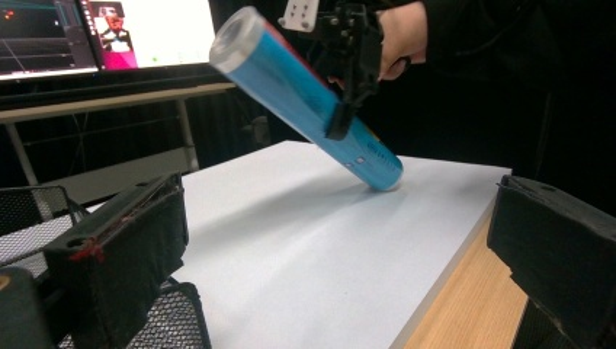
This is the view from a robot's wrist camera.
[request] Range to the monitor located at (109, 34)? Roughly is fine.
[reply] about 5 ft
[request] Which would the camera see as farther away: point (461, 233) or point (60, 31)?
[reply] point (60, 31)
[request] which is deeper point (199, 41) or point (175, 202)
[reply] point (199, 41)
[request] The monitor located at (109, 34) is how far from point (461, 233)? Roughly is fine.
[reply] about 6 ft
